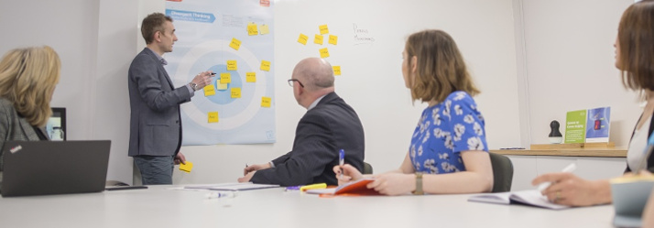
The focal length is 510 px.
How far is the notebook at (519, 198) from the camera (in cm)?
109.1
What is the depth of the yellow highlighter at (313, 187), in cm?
171.7
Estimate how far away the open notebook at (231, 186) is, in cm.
189.9
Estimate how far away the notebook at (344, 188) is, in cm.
143.4
